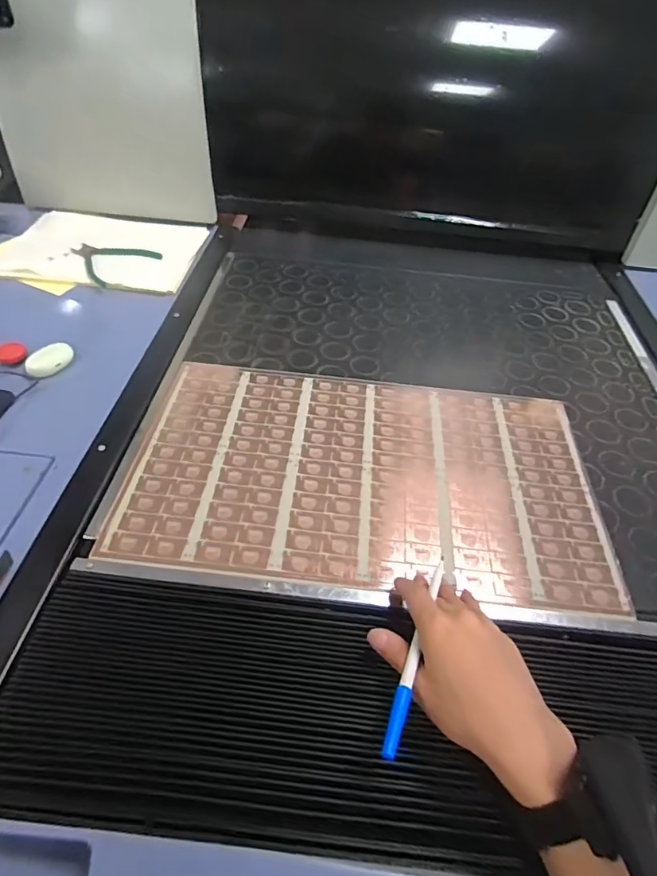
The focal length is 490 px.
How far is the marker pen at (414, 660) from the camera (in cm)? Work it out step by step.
Edges: (438, 563), (388, 762)
Actual span across the line of sight ≈ 15.9 cm
Span in the image = √((438 − 388)² + (762 − 563)²) = 205 px
Distance = focal length × actual span / span in the image = 490 × 15.9 / 205 = 38.0 cm
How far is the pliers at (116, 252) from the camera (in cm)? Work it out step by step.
Edges: (70, 250), (162, 258)
Actual span across the line of sight ≈ 15.7 cm
Span in the image = √((162 − 70)² + (258 − 250)²) = 92 px
Distance = focal length × actual span / span in the image = 490 × 15.7 / 92 = 83.6 cm
